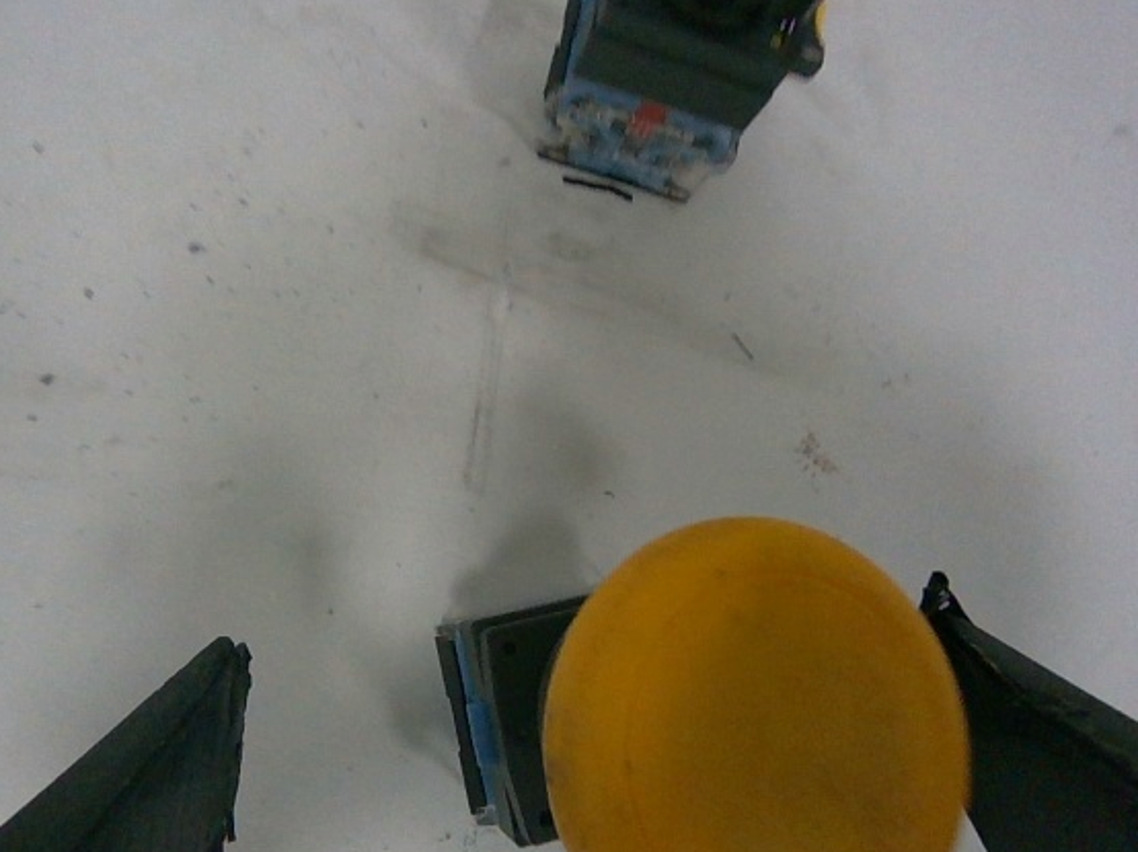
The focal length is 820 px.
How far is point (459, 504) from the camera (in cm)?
14.6
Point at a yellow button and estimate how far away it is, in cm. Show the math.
Location: (756, 740)
Endpoints: (545, 728), (964, 728)
Apparent size = 964 - 545 = 419 px
Real size ≈ 3.8 cm
Depth = focal length * real size / apparent size = 820 * 3.8 / 419 = 7.4 cm
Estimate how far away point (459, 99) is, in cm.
16.2
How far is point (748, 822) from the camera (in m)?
0.068
